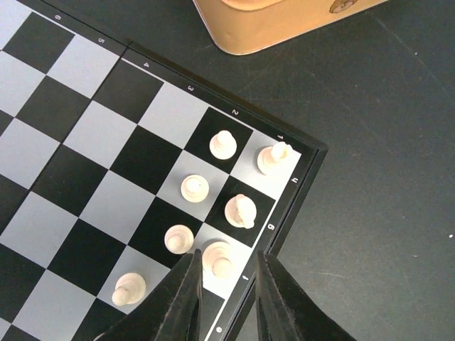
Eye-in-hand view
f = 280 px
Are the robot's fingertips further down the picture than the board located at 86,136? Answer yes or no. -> yes
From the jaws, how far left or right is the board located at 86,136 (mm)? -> left by 86
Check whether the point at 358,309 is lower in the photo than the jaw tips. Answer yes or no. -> yes
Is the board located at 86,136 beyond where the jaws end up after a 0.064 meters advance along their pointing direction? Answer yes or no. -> yes
